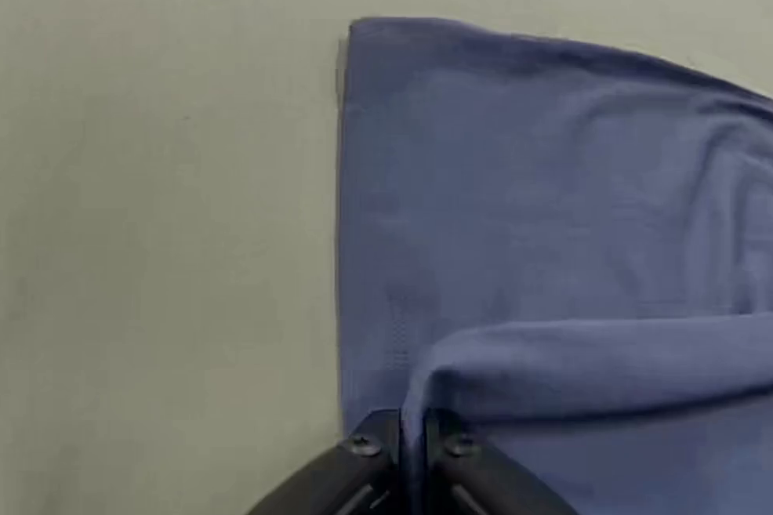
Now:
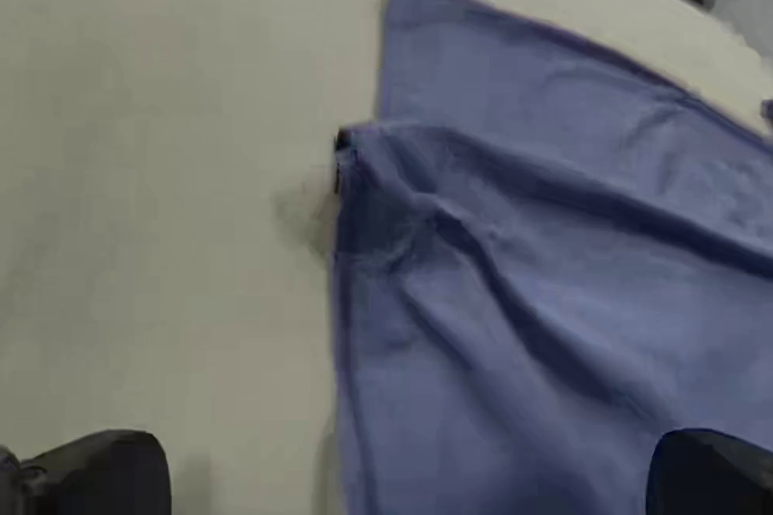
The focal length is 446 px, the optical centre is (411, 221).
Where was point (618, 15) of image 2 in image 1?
[633, 4]
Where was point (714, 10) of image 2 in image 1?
out of view
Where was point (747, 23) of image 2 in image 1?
out of view
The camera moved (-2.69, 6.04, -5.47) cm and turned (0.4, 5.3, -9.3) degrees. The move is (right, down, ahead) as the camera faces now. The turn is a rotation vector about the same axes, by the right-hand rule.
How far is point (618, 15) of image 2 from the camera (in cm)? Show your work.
In image 1: (633, 4)
Lens distortion: too large to triangulate
Estimated depth ≈ 40.6 cm
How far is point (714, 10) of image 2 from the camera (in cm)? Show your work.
In image 1: out of view, so can't triangulate
Estimated depth ≈ 258.2 cm
